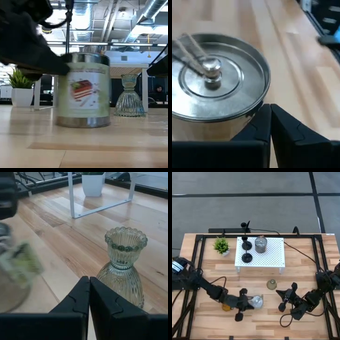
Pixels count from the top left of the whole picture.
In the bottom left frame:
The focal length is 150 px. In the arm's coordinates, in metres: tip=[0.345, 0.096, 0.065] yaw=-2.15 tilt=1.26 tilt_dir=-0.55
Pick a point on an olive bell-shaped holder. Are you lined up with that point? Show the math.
Olive bell-shaped holder: pixel (122, 263)
Where the gripper would land if lowered straight down: (92, 335)
Error right in the picture ≈ 0.032 m
Error up in the picture ≈ 0.034 m
Picture right, in the arm's axes = (cos(yaw), sin(yaw)) = (cos(-2.15), sin(-2.15)) = (-0.547, -0.837)
Picture up, in the arm's axes = (-sin(yaw), cos(yaw)) = (0.837, -0.547)
Move = error right × picture right + error up × picture up = 0.032 × (-0.547, -0.837) + 0.034 × (0.837, -0.547) = (0.011, -0.045) m
Target = tip + move = (0.345, 0.096) + (0.011, -0.045) = (0.356, 0.051) m
Length of the move = √(0.011² + (-0.045)²) = 0.046 m
Lined up (within 0.02 m)? 0.046 ≥ 0.02, so no
